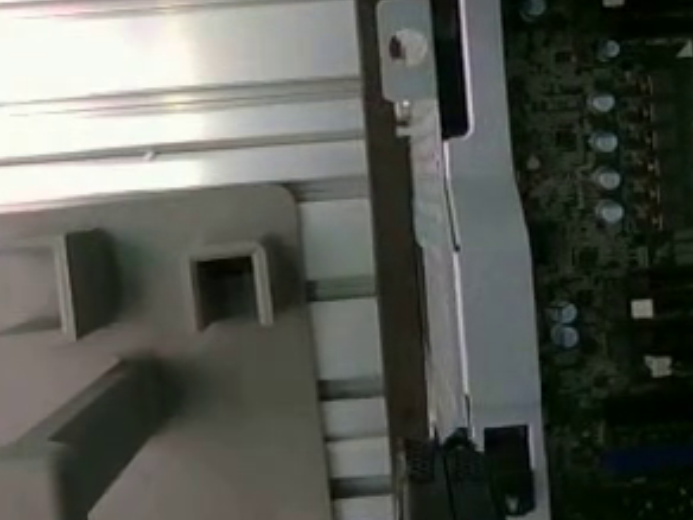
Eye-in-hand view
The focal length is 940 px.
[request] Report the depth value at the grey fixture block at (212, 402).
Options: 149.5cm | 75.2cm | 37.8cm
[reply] 37.8cm
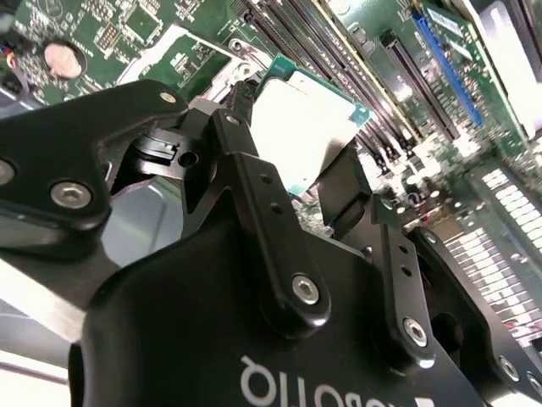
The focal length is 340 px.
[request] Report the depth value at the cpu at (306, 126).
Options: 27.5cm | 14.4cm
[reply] 14.4cm
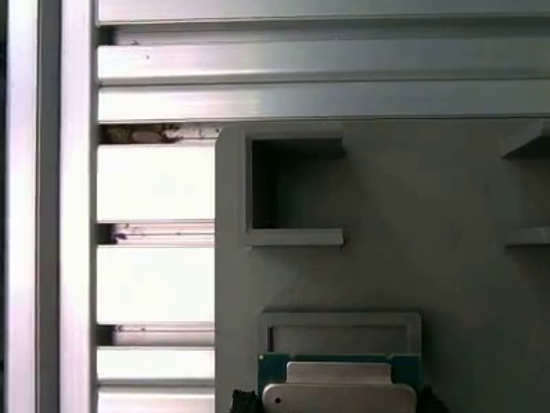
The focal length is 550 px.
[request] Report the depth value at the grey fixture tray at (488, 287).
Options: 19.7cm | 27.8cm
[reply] 19.7cm
